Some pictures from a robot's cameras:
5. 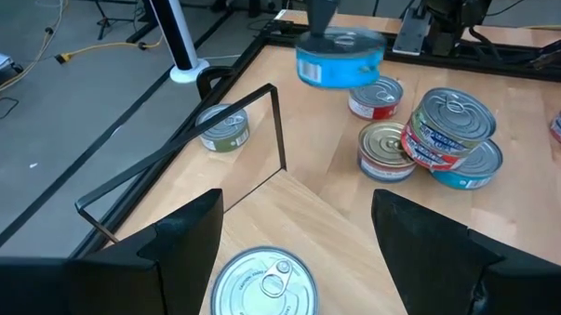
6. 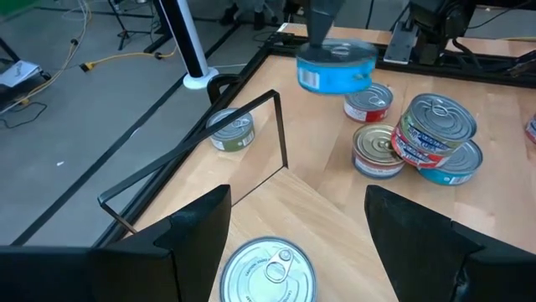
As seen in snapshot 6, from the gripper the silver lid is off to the right.
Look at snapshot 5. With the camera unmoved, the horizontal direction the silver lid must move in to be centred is left.
